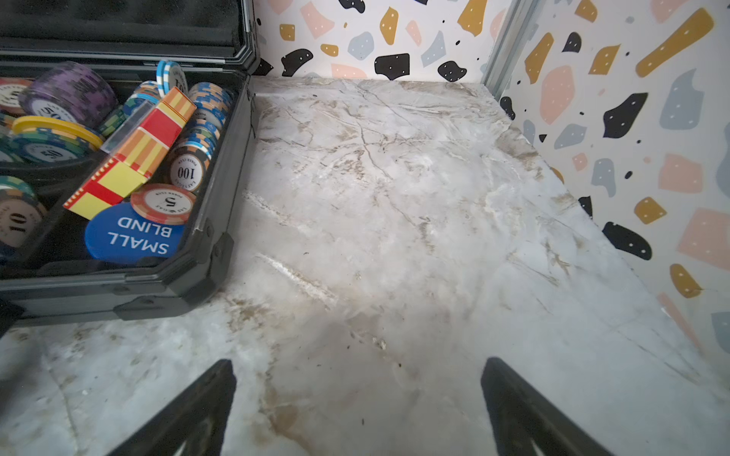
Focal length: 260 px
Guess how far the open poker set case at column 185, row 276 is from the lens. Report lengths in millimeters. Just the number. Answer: 132
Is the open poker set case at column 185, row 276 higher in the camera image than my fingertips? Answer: yes
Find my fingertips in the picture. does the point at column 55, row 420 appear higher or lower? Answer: lower
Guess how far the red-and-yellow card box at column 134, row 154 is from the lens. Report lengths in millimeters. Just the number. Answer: 156
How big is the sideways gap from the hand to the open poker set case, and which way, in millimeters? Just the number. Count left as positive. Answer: 91
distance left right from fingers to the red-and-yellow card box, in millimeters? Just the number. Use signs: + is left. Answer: 140
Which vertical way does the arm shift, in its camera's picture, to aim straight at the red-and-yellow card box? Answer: up
